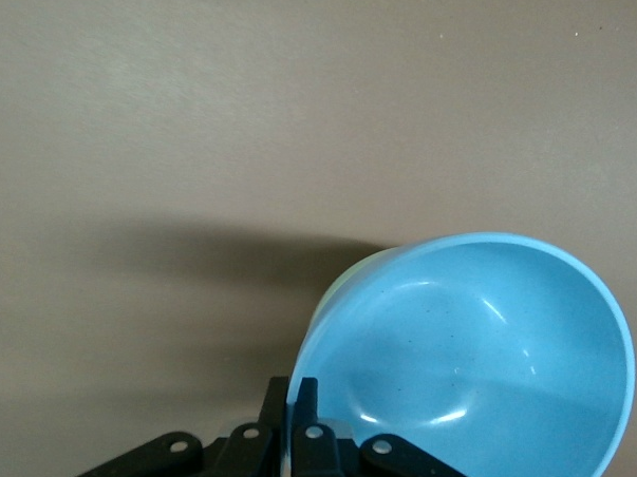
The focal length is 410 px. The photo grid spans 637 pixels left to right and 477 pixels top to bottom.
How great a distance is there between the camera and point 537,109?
277 mm

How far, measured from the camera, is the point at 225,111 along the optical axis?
23.9 cm

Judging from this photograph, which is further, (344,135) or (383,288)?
(344,135)

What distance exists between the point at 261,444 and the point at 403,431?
10.7cm

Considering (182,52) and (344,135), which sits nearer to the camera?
(182,52)

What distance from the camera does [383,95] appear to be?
0.26 meters

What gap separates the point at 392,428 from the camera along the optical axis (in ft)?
0.64

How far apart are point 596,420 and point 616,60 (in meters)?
0.25

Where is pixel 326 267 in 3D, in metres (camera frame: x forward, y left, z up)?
(0.268, -0.006, -0.019)

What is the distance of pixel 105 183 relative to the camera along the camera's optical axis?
23.3 centimetres

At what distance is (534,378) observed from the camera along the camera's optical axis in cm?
18.2

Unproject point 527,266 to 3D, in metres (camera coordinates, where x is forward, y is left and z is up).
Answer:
(0.165, -0.085, -0.011)

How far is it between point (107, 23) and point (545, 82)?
27.1cm

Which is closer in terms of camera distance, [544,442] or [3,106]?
[544,442]

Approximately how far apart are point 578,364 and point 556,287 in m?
0.04

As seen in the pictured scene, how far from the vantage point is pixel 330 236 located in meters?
0.27

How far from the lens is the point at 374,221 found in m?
0.27
